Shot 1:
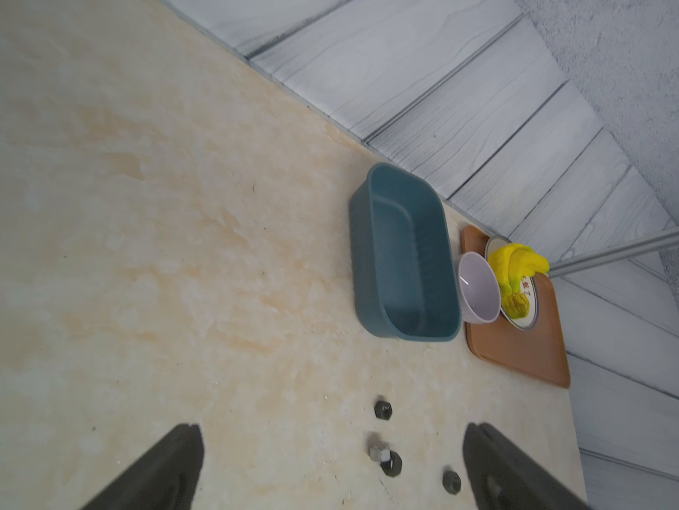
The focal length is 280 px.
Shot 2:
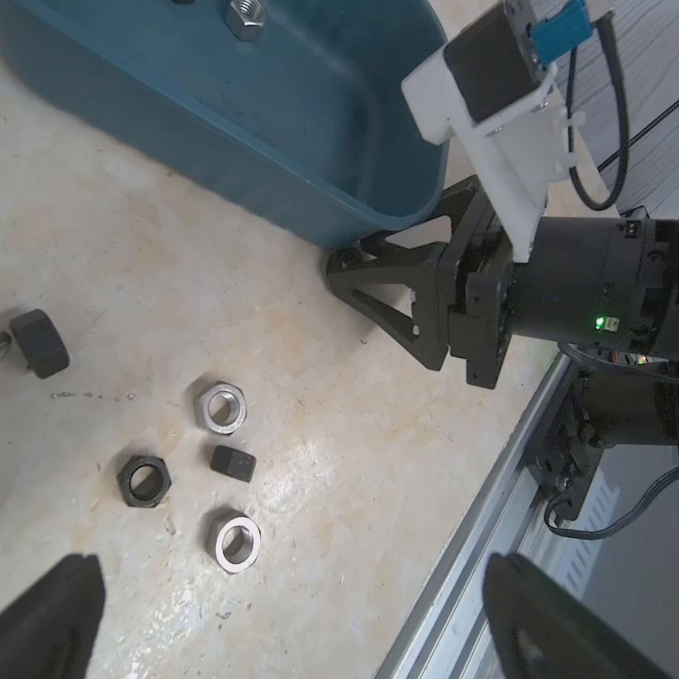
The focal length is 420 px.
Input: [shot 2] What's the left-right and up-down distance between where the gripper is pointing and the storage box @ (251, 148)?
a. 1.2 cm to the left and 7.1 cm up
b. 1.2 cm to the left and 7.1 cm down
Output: a
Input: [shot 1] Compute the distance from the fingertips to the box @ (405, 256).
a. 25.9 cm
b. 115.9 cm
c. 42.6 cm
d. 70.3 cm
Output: c
